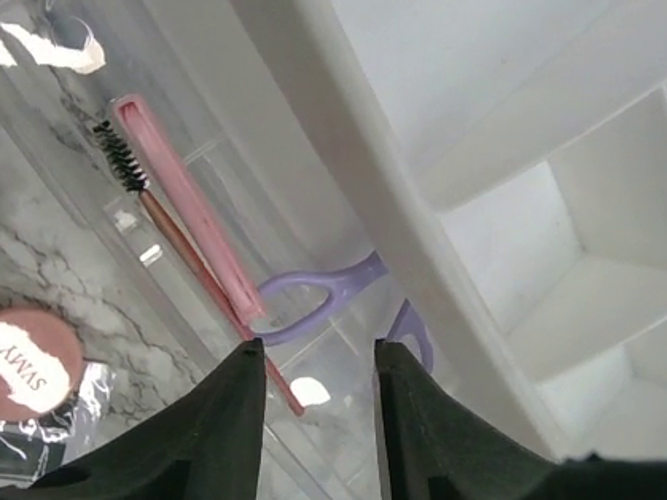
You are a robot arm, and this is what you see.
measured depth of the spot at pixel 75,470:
7 cm
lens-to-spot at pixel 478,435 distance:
9 cm
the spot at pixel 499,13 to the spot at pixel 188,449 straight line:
14 cm
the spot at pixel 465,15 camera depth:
16 cm
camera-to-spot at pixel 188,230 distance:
20 cm
